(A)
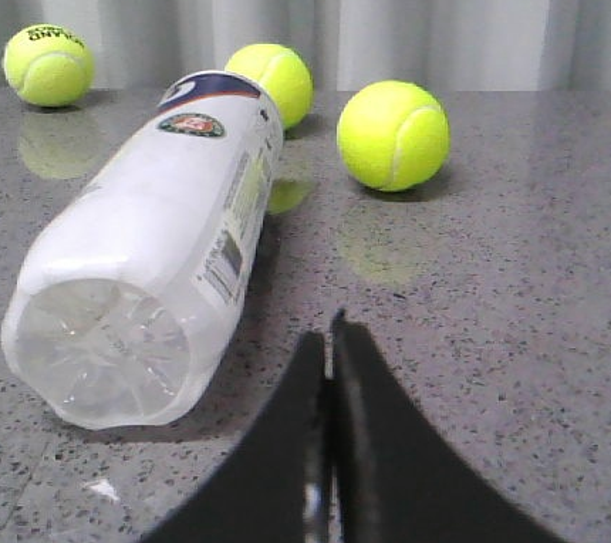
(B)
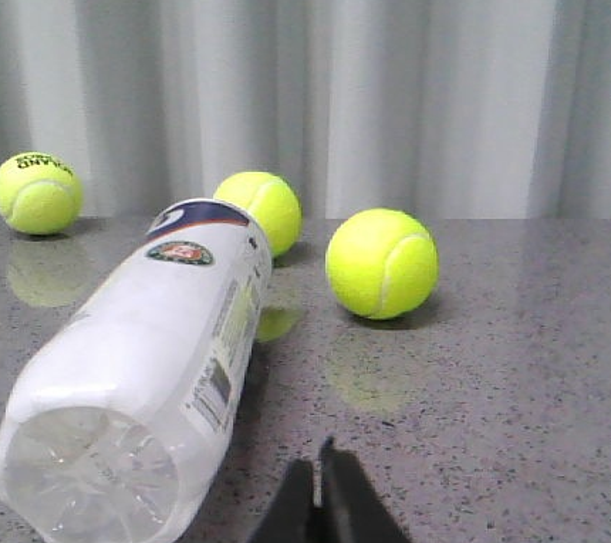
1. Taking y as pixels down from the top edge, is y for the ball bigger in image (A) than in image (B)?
no
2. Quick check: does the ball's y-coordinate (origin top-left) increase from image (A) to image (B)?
yes
